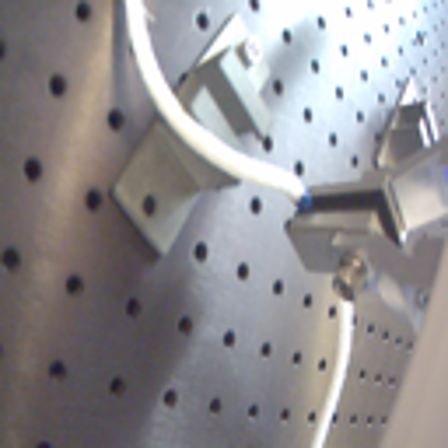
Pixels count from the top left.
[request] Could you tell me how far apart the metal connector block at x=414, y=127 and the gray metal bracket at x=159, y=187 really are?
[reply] Approx. 18.8 centimetres
